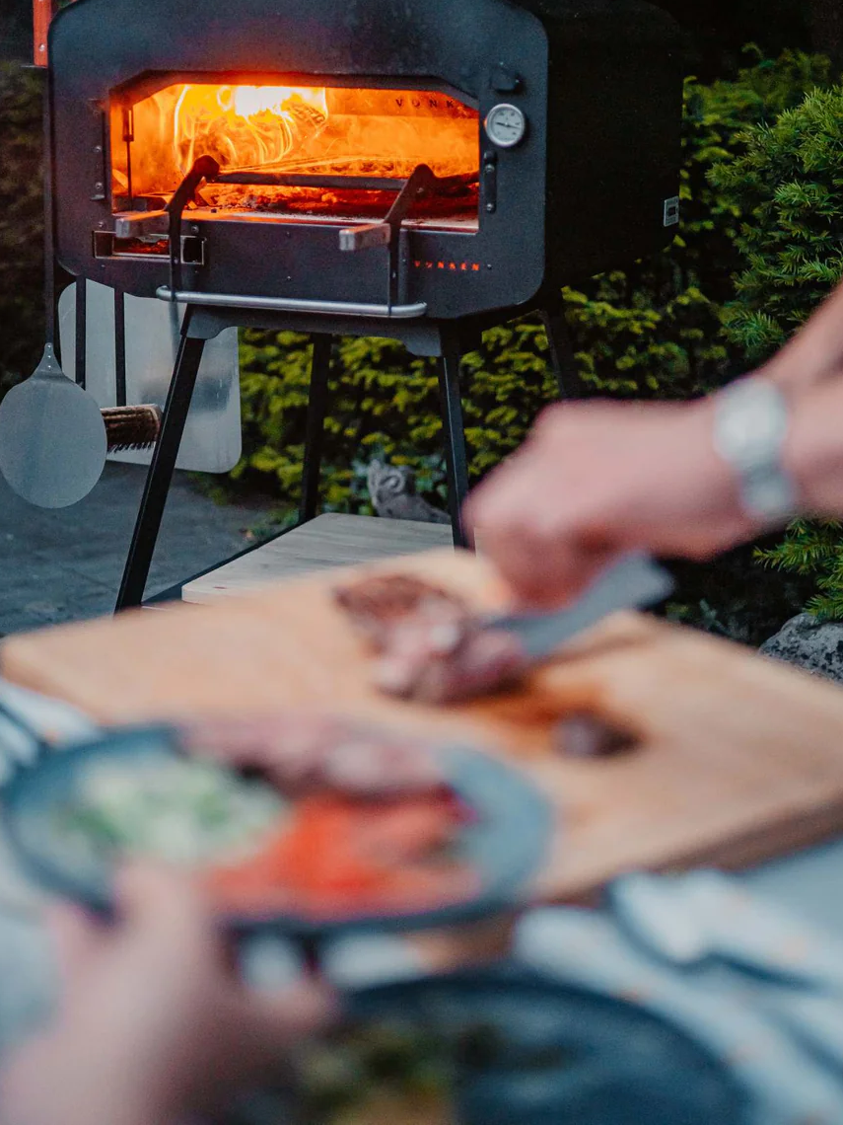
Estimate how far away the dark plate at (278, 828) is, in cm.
94.3
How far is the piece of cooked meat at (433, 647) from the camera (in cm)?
122.4
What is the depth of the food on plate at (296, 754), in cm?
99.1
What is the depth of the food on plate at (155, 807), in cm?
94.4
